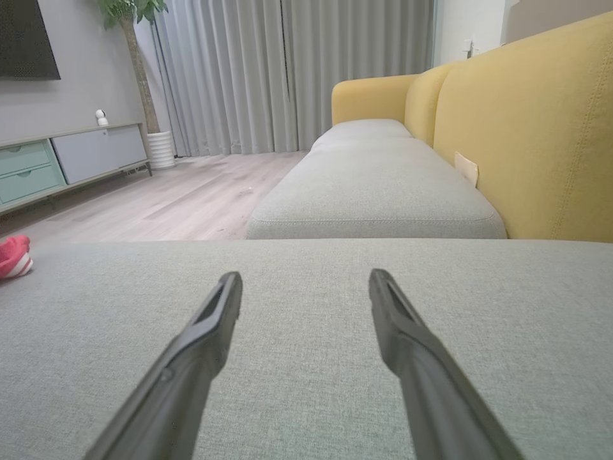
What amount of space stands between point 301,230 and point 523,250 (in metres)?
0.400

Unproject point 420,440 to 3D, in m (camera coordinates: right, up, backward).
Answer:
(0.024, -0.045, -0.064)

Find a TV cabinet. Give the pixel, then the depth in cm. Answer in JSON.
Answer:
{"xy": [20, 165], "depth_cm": 189.0}

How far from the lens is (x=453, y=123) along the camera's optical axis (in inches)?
46.91

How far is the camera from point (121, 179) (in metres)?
3.124

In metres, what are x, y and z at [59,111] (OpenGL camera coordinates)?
(-2.022, 0.973, -2.558)

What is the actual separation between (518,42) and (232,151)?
11.891 ft

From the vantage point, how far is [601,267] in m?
0.349

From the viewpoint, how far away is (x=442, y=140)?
136.2cm

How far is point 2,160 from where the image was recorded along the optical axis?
1800 mm

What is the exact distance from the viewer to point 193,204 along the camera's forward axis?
206.7 centimetres

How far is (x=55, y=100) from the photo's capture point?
251.8cm

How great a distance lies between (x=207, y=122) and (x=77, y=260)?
12.778 feet

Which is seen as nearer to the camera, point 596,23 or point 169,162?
point 596,23

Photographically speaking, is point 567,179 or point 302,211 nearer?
point 567,179

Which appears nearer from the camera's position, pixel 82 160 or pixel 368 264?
pixel 368 264

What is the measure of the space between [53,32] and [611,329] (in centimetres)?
357.6

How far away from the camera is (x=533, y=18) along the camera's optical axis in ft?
4.135
